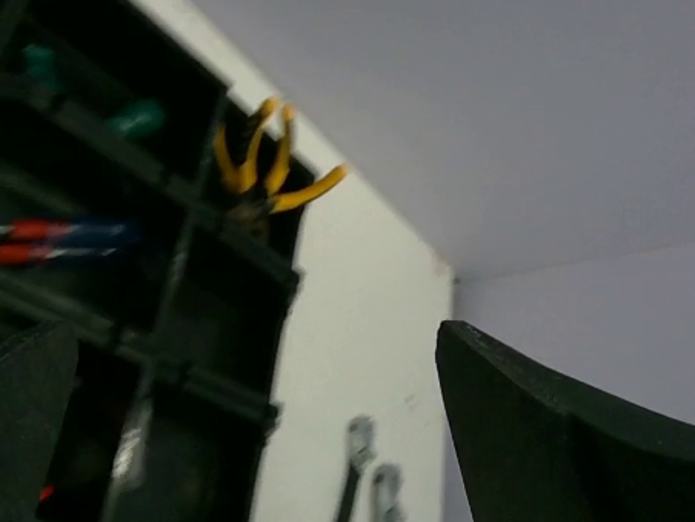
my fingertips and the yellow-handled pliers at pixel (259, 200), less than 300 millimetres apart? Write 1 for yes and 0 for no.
0
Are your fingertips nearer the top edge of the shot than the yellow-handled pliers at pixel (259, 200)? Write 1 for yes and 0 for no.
0
